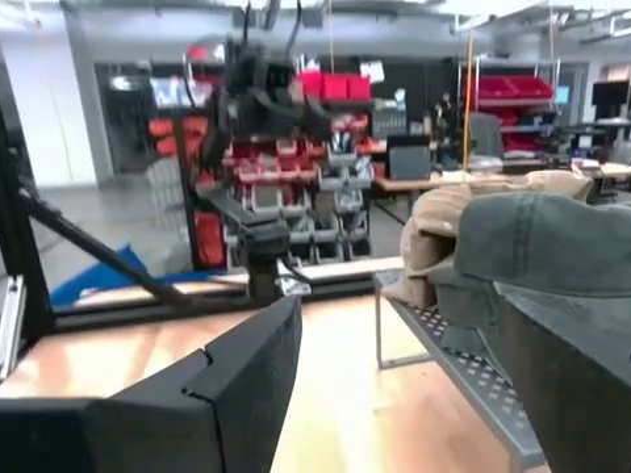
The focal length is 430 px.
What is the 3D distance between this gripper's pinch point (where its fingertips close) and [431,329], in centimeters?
31.3

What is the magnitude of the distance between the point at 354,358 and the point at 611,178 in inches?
108.74

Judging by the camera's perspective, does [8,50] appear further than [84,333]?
Yes

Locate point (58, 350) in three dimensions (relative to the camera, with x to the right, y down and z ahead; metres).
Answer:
(-0.395, 0.176, 0.691)

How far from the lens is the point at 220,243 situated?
284.4cm

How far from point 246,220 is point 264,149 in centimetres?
168.9

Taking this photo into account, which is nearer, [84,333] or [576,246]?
[576,246]

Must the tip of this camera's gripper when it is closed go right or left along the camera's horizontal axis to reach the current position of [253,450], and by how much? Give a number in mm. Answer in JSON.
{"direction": "left", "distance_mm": 32}

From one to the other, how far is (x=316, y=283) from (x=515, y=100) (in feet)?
15.172

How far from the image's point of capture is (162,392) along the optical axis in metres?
0.061

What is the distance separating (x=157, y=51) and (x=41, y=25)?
1291 millimetres

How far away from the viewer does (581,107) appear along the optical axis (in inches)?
191.15

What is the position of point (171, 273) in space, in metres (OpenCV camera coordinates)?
(-0.957, 0.253, 2.949)

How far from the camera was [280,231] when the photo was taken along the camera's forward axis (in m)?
0.760

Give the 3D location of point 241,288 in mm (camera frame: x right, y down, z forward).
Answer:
(-141, 100, 835)

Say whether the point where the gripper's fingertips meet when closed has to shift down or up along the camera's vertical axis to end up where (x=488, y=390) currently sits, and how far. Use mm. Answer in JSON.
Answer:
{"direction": "down", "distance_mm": 97}

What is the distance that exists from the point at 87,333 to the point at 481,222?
67.6 centimetres

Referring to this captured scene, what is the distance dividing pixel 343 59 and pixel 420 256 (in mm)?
4948

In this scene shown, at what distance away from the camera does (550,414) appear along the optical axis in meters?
0.077

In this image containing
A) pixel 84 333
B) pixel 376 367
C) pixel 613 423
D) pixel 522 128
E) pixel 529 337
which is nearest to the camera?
pixel 613 423

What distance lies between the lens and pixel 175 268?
3014mm

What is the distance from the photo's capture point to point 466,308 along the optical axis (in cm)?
34.5

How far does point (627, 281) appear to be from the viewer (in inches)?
10.60

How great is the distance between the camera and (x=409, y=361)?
58.4cm

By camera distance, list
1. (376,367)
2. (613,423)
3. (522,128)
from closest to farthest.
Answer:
(613,423), (376,367), (522,128)

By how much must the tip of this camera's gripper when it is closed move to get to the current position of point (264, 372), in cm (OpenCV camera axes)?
(-3.0, 0.5, -3.0)

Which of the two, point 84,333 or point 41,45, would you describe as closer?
point 84,333
